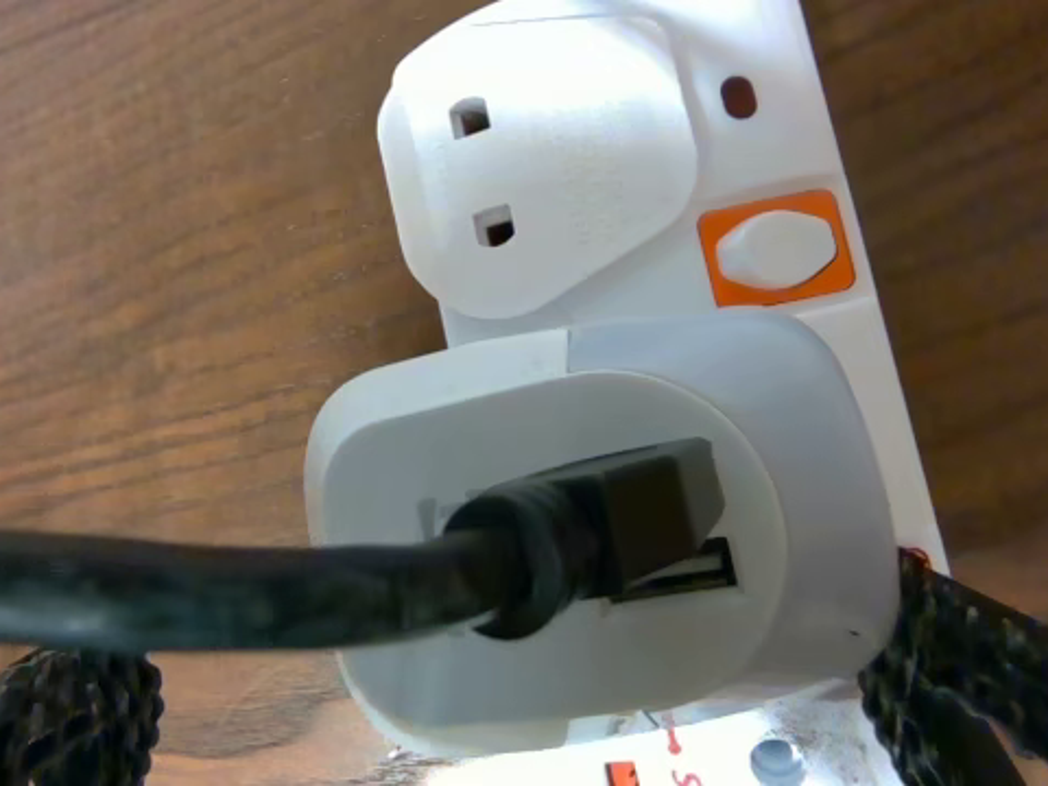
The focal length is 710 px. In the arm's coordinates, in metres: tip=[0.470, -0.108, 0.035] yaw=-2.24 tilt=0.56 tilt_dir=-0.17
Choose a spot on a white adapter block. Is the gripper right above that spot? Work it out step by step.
White adapter block: at (505, 407)
Where the gripper would land: (474, 649)
Error right in the image ~ 0.009 m
Error up in the image ~ 0.031 m
Image right, in the arm's axes = (cos(yaw), sin(yaw)) = (cos(-2.24), sin(-2.24)) = (-0.620, -0.784)
Image up, in the arm's axes = (-sin(yaw), cos(yaw)) = (0.784, -0.620)
Move = error right * image right + error up * image up = 0.009 * (-0.620, -0.784) + 0.031 * (0.784, -0.620) = (0.019, -0.026) m
Goal = tip + move = (0.470, -0.108) + (0.019, -0.026) = (0.489, -0.134) m
Distance to move = sqrt(0.019**2 + (-0.026)**2) = 0.032 m
Lined up (within 0.02 m)? 0.032 >= 0.02, so no
